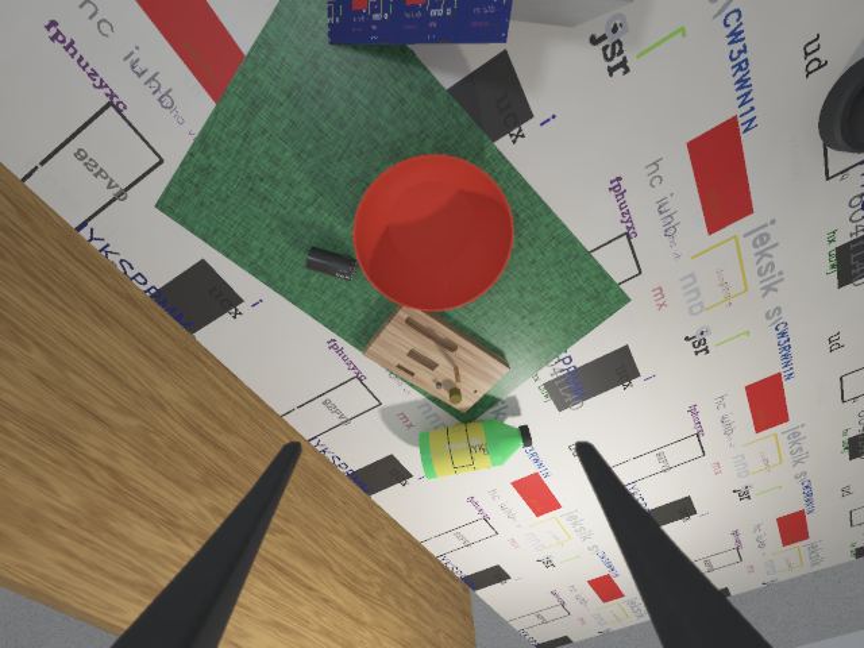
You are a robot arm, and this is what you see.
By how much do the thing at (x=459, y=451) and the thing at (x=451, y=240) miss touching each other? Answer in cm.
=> 21
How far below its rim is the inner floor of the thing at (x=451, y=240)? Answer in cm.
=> 5
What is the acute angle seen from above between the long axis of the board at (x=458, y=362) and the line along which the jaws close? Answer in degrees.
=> 38
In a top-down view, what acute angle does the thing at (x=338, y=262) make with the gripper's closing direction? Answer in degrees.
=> 20
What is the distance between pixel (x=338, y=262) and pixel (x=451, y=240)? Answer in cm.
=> 13
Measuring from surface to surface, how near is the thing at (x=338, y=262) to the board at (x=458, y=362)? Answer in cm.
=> 7
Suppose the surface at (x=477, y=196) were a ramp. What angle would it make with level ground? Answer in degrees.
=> 45
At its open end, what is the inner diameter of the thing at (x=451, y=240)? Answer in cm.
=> 15
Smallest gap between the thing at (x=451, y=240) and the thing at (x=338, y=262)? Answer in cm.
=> 2
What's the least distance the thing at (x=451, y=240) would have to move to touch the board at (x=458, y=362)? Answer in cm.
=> 2
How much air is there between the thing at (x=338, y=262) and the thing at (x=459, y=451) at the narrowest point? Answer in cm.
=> 25
